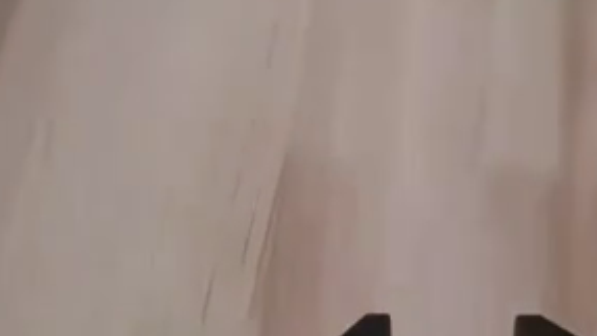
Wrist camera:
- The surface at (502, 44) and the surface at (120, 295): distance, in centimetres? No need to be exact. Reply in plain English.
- The distance is about 22 cm.
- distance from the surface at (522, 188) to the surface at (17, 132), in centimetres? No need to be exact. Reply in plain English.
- Roughly 21 cm.
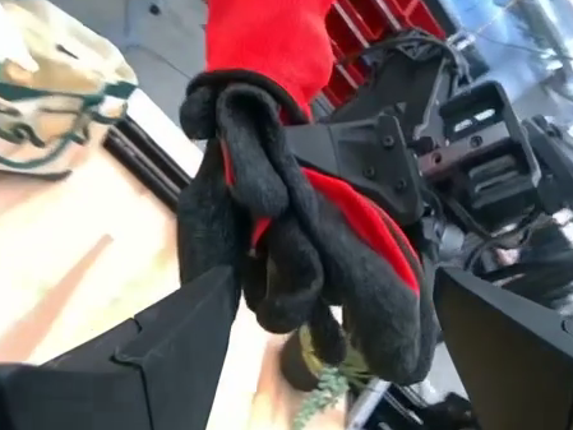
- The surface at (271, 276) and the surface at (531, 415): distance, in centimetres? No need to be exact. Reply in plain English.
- The distance is about 10 cm.
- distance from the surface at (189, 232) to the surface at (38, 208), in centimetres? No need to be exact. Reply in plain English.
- Roughly 38 cm.
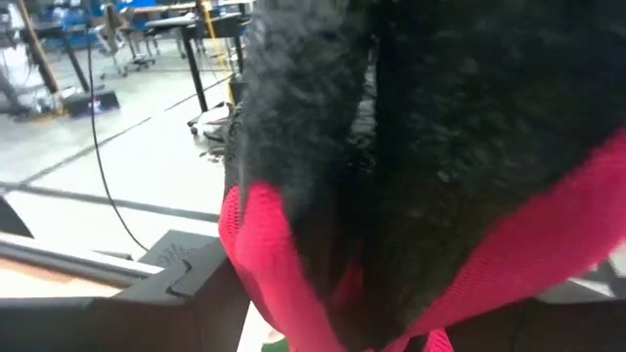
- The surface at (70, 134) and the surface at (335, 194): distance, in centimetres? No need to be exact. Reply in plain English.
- The distance is about 422 cm.
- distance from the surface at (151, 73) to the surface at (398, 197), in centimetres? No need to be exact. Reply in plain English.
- Roughly 642 cm.
